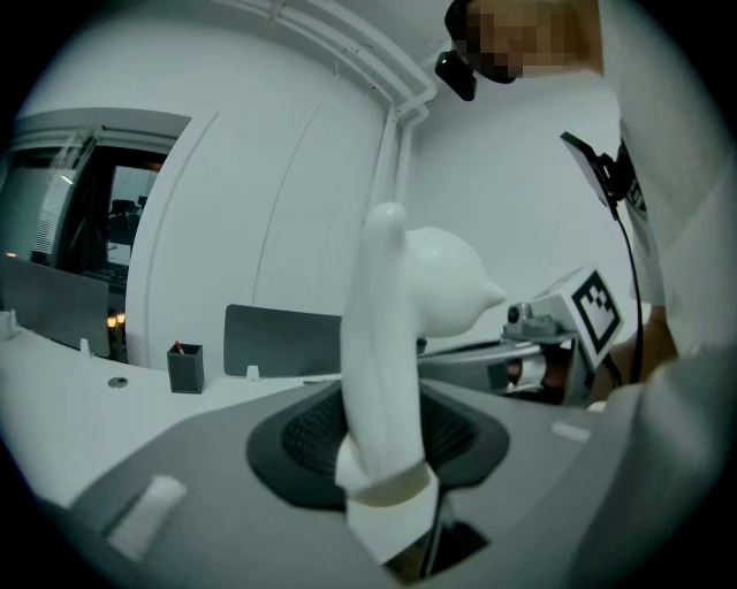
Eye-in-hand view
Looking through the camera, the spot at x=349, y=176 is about 958mm away.
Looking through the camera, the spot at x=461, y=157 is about 988mm away.
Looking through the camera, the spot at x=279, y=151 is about 671mm away.
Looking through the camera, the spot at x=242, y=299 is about 655mm away.
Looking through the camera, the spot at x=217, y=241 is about 565mm away.
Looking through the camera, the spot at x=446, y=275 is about 95mm away.
